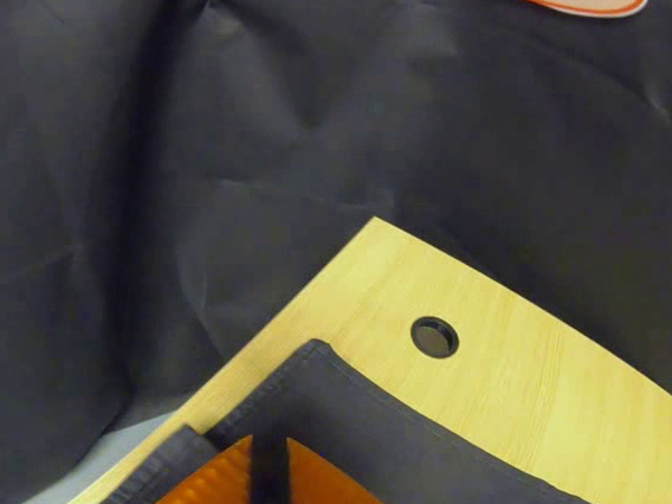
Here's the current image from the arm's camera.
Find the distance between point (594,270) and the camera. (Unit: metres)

Approximately 0.430 meters.

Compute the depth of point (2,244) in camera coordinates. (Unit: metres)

Roughly 0.352 meters from the viewpoint.

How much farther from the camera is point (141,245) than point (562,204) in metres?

Roughly 0.191 meters farther from the camera.

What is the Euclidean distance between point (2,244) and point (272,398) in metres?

Close to 0.417 meters.

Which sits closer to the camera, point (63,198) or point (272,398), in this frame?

The nearer one is point (272,398).

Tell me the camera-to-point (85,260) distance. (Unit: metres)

Around 0.495 meters.

